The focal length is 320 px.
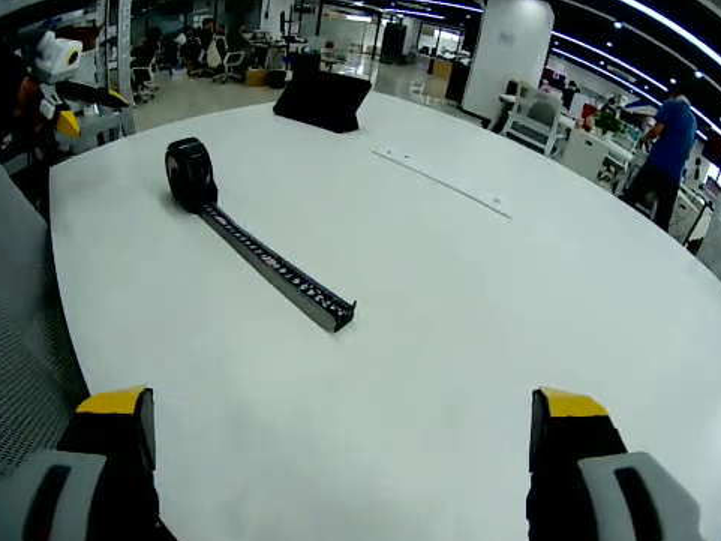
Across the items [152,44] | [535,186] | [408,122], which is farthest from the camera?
[152,44]

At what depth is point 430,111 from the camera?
1036mm

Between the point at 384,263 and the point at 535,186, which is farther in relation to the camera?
the point at 535,186

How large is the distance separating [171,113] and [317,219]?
12.272ft

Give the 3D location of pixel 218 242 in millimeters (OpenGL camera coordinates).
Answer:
(-162, 31, -336)

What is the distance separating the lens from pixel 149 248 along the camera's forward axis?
0.307 metres

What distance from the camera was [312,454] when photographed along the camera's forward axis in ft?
0.636

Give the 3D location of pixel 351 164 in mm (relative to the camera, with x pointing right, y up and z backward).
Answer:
(-14, 190, -549)

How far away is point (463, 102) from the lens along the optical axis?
4.934 metres

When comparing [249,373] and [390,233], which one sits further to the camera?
[390,233]

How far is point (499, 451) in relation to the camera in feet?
0.694

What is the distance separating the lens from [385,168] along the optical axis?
22.00 inches

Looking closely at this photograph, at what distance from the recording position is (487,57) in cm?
427.5

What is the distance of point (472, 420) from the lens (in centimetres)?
23.2

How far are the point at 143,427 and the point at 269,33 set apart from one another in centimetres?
627.7

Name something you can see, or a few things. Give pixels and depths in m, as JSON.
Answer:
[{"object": "case", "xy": [189, 171], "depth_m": 0.336}, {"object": "blade", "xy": [278, 270], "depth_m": 0.305}]

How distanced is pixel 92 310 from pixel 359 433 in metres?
0.271

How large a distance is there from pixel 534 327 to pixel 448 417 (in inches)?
6.39
